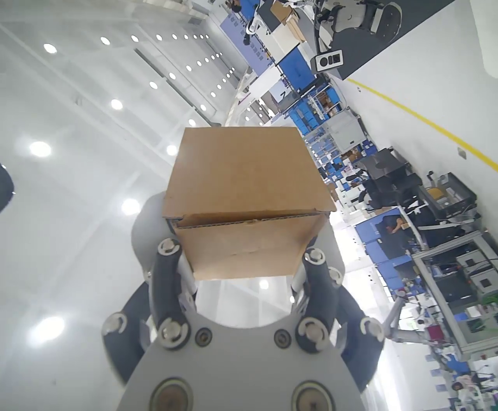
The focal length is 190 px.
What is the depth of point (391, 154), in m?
4.115
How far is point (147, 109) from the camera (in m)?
5.685
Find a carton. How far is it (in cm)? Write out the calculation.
Location: (244, 198)
Opposite edges: (162, 206), (331, 198)
Apparent size = sqrt((331 - 162)**2 + (206 - 198)**2) = 169 px
Actual size ~ 8.2 cm
Distance from the camera = focal length * actual size / apparent size = 190 * 8.2 / 169 = 9.2 cm
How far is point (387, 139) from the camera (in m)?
4.220
